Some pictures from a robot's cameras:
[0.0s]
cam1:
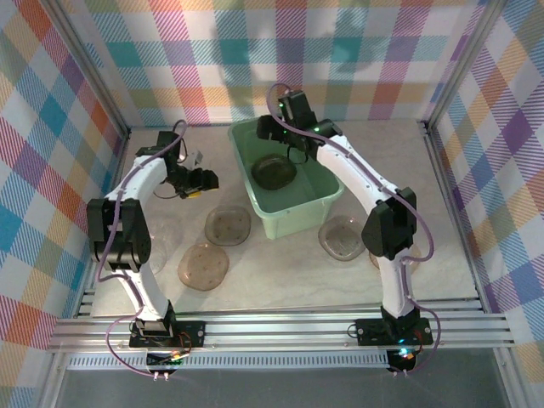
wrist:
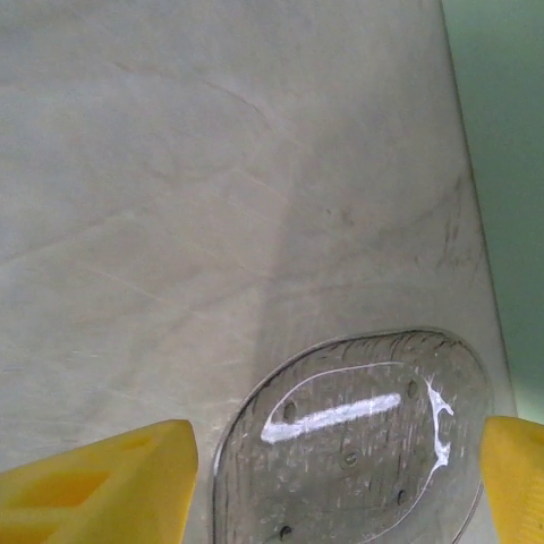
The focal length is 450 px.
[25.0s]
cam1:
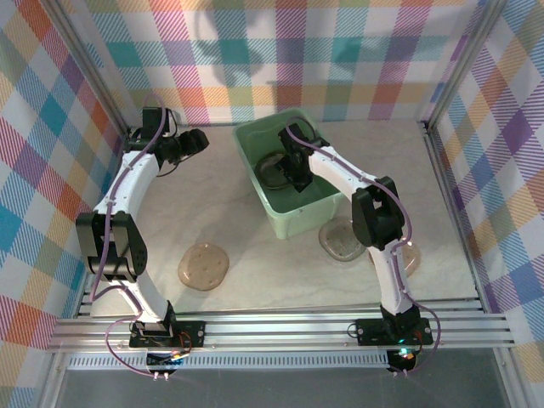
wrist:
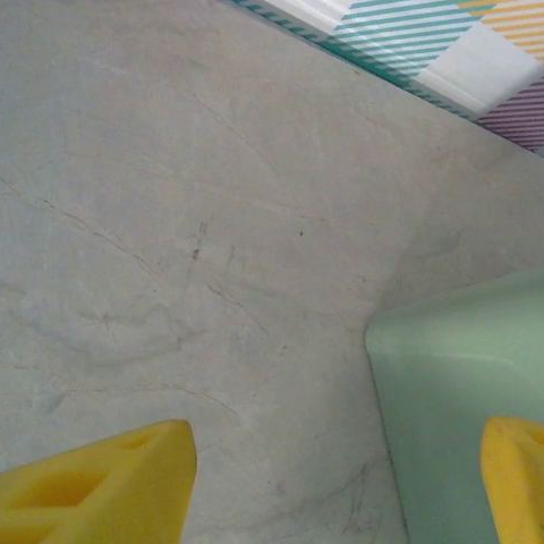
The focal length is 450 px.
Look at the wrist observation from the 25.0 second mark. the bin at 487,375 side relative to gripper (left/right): Right.
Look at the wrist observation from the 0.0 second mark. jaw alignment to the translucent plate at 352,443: Right: 1 centimetre, then down: 10 centimetres.
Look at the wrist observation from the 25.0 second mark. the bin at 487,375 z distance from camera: 21 centimetres.
